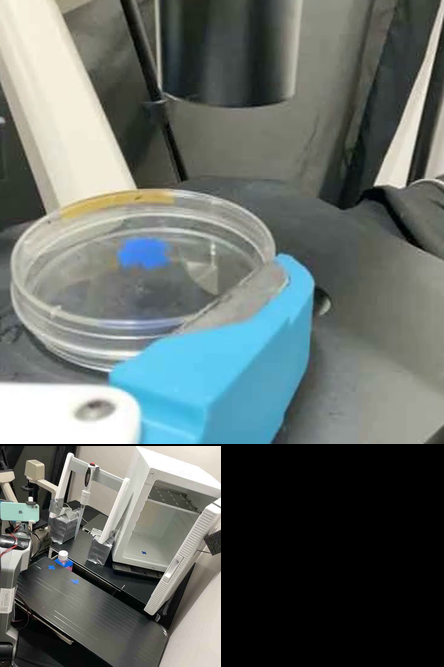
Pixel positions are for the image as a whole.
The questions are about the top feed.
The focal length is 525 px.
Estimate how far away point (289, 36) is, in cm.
15.9
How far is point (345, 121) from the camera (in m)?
0.915
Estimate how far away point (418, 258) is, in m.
0.233
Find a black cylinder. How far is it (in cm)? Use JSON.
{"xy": [233, 24], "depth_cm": 14.8}
